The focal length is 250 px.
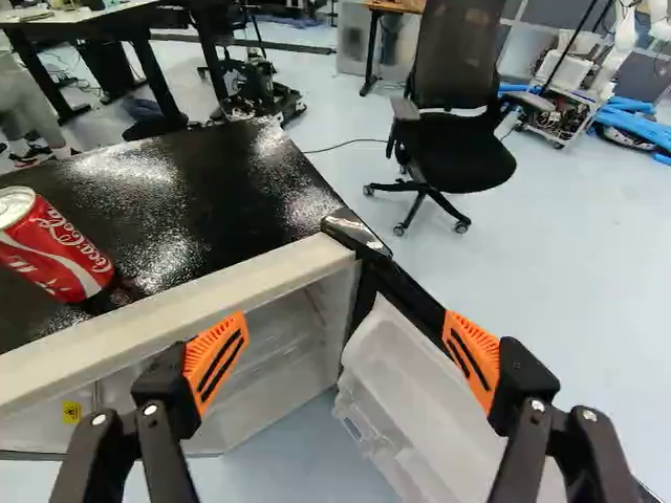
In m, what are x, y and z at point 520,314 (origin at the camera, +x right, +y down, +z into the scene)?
(0.829, 0.256, 1.179)

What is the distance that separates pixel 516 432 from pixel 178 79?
147.91 inches

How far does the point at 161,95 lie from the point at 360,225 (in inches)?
83.08

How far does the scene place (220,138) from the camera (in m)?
0.445

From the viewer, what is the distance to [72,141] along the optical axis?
1844mm

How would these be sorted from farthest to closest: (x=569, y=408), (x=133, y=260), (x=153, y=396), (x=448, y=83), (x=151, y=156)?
(x=448, y=83), (x=569, y=408), (x=151, y=156), (x=133, y=260), (x=153, y=396)

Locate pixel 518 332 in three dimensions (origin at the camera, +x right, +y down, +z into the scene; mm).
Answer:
(781, 325, 1124)

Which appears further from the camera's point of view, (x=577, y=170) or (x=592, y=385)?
(x=577, y=170)

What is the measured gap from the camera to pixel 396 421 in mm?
321

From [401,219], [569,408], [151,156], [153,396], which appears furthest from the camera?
[401,219]

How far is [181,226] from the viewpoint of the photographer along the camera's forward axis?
31.3 cm

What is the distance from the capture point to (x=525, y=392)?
0.111 m

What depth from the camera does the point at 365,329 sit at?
0.995 feet

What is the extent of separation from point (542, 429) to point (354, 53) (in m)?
3.695

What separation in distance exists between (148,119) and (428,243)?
2.407 metres

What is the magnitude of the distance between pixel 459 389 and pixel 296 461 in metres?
0.785

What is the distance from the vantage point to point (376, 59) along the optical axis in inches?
110.97

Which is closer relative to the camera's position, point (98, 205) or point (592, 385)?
point (98, 205)

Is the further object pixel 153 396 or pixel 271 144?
pixel 271 144

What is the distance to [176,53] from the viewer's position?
3.156 m

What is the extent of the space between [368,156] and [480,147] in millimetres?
921

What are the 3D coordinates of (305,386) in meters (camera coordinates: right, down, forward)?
(-0.133, 0.416, 0.829)

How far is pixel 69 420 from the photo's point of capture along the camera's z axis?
0.969 ft
